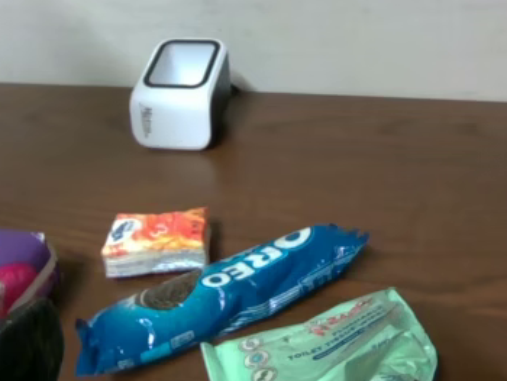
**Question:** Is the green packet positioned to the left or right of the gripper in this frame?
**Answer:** right

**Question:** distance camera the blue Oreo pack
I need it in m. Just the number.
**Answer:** 0.295

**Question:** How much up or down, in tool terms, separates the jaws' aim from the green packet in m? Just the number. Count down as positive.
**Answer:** 0.123

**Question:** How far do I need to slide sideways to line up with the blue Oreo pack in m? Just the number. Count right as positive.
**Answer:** -0.022

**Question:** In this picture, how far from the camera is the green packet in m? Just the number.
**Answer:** 0.235

